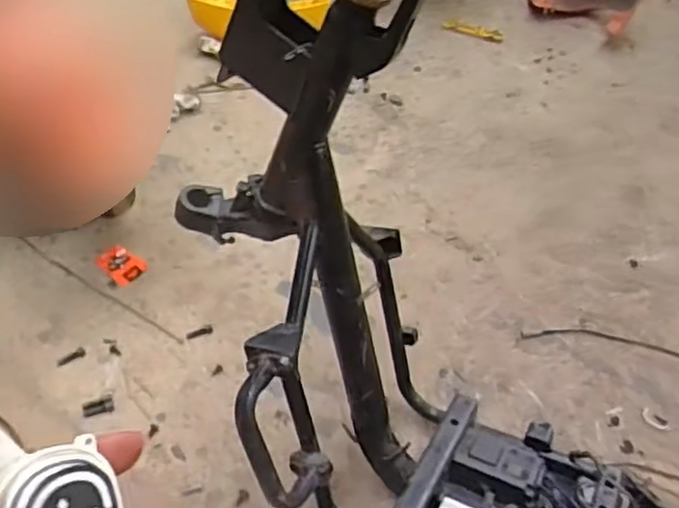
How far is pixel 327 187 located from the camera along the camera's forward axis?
625 millimetres

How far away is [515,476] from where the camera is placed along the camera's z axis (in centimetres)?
77.6

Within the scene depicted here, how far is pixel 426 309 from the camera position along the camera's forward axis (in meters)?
1.00

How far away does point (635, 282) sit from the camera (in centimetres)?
112.7

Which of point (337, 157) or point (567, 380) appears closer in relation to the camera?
point (567, 380)

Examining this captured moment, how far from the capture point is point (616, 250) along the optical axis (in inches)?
44.41

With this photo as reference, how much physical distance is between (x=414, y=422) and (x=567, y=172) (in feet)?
2.23

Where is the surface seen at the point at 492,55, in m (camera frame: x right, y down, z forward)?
(0.363, -0.473, 1.555)

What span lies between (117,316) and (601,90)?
1219 millimetres

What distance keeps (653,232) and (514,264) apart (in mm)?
487

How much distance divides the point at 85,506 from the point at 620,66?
1.57m

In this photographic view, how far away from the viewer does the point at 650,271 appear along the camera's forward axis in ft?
3.75

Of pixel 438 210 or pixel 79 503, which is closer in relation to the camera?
pixel 79 503

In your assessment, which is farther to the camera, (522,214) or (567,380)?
(522,214)

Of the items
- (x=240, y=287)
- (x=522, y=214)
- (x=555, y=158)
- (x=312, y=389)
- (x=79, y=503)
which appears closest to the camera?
(x=79, y=503)

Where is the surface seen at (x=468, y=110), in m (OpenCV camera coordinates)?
(0.273, -0.306, 1.396)

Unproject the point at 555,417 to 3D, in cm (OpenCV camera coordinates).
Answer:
(29.2, 22.1, 92.2)

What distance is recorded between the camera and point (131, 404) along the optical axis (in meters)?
0.85

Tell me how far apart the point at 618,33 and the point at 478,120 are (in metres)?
0.53

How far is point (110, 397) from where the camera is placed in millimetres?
859

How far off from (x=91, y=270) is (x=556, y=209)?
77.8cm

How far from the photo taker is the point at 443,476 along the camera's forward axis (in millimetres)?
768

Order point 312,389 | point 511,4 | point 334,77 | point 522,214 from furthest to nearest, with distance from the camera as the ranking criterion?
point 511,4 > point 522,214 > point 312,389 > point 334,77
